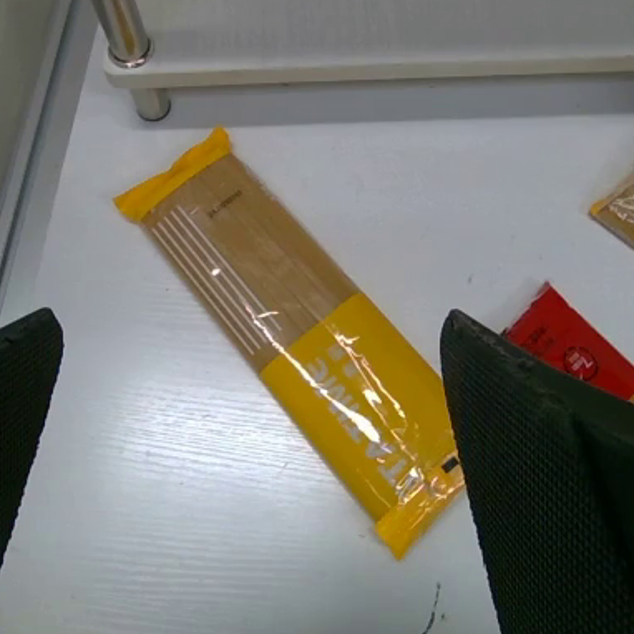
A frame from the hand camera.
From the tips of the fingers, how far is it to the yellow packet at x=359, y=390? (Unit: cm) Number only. 24.8
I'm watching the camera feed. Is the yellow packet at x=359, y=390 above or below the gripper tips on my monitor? below
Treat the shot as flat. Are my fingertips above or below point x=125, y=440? above
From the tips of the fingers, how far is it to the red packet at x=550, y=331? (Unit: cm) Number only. 30.3
